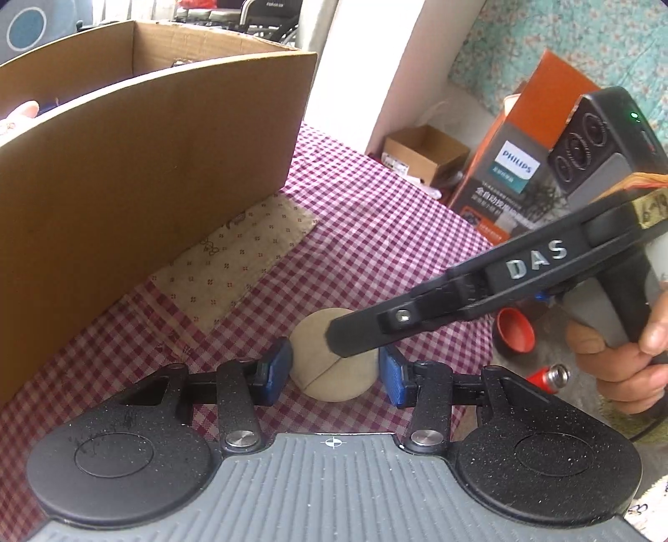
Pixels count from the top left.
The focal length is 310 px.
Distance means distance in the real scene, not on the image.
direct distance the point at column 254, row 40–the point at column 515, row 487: 26.6cm
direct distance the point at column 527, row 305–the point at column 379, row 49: 87.0cm
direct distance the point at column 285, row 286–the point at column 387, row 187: 16.1cm
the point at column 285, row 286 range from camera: 19.0cm
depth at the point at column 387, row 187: 29.4cm
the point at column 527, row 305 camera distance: 80.8cm
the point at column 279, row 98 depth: 16.2cm
